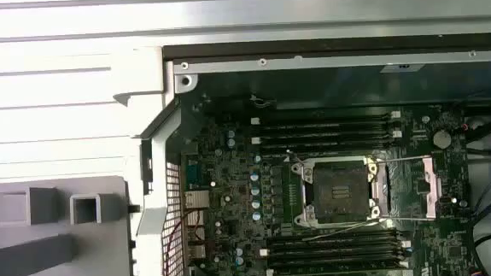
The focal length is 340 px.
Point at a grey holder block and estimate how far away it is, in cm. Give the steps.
Position in the image: (32, 206)
Endpoints: (25, 188), (27, 225)
Apparent size = sqrt((27 - 25)^2 + (225 - 188)^2) = 37 px
True size ≈ 3.7 cm
Depth = focal length * true size / apparent size = 340 * 3.7 / 37 = 34.0 cm
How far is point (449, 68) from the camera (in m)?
0.234
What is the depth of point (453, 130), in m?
0.369
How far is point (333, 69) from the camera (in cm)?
22.4
